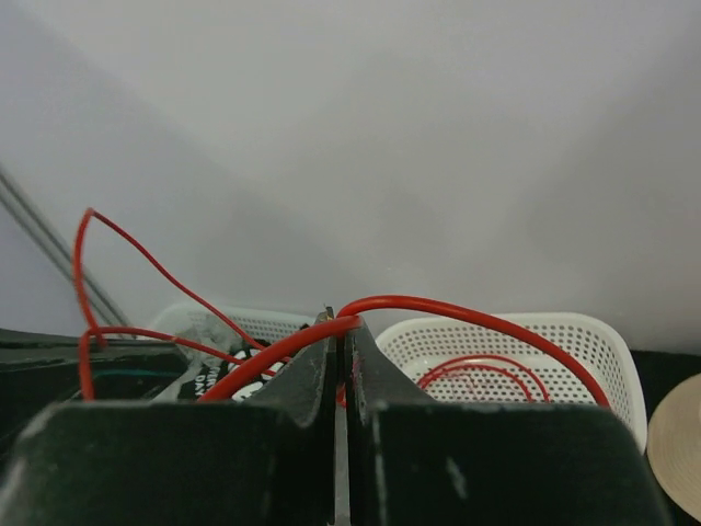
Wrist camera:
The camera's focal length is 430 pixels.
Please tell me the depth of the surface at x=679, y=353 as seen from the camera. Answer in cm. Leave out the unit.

62.4

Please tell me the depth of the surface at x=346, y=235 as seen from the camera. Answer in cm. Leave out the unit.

62.3

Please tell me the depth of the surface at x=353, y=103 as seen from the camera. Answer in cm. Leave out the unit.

48.7

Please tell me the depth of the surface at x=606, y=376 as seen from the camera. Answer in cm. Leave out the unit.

58.2

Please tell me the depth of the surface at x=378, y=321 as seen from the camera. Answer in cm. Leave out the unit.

74.0

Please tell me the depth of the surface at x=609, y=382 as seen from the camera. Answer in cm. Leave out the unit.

57.0

